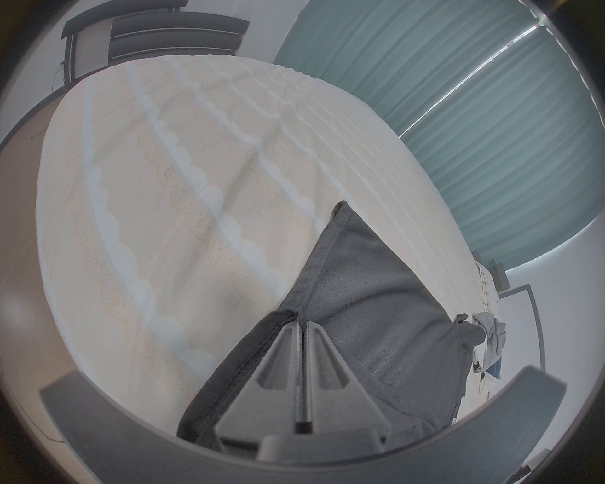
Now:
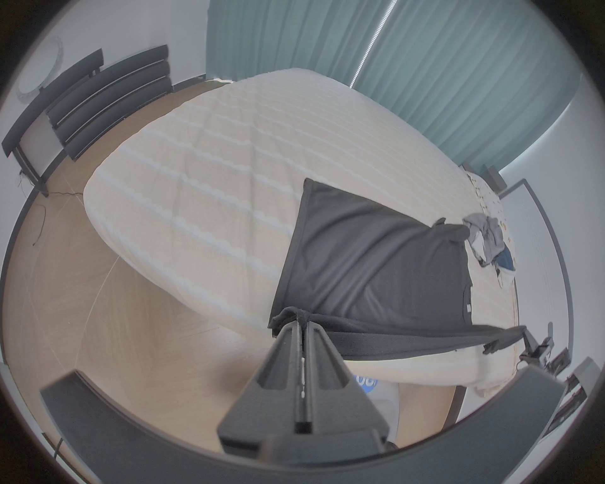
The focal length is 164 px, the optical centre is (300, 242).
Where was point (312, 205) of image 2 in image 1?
[338, 252]
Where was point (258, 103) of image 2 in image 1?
[309, 95]
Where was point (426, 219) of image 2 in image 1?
[450, 312]
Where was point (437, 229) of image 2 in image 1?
[459, 328]
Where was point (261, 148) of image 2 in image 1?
[290, 132]
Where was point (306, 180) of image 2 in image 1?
[342, 204]
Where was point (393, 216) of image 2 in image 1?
[429, 304]
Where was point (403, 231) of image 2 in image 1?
[434, 329]
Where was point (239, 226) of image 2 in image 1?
[173, 235]
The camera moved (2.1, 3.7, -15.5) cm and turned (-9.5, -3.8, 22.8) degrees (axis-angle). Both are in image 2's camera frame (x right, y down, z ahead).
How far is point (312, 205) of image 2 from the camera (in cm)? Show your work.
Same point in image 1: (338, 252)
Lens distortion: small
Without the rotation = (338, 252) rotated by (9.5, 3.8, -22.8) degrees = (345, 207)
Disparity in x = 345 - 312 = 33 px
Pixels from centre = 345 - 300 = 45 px
Depth = (focal length * move right - pixels from centre * move ahead) / disparity = (164 * 2.1 - 45 * (-15.5)) / 33 = (344.4 - (-697.5)) / 33 = 1041.9 / 33 = 31.6 cm
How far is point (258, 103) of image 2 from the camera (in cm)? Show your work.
Same point in image 1: (309, 95)
Lens distortion: too large to triangulate
Depth ~ 43.5 cm
